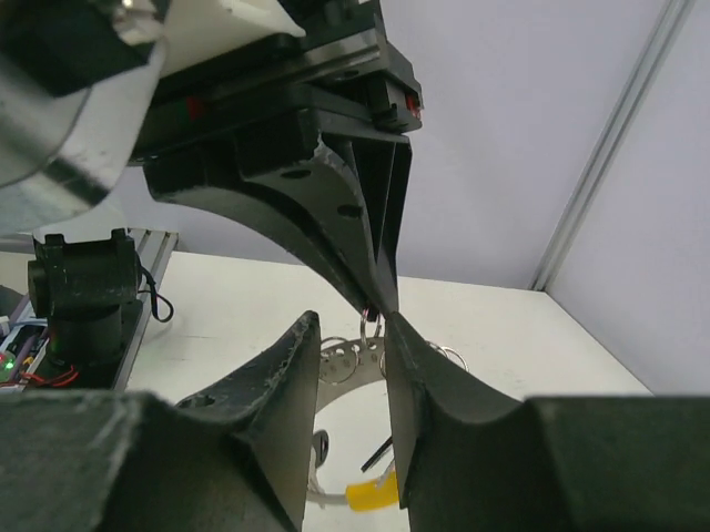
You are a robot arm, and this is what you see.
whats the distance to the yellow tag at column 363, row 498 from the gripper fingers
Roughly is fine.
Approximately 14 cm
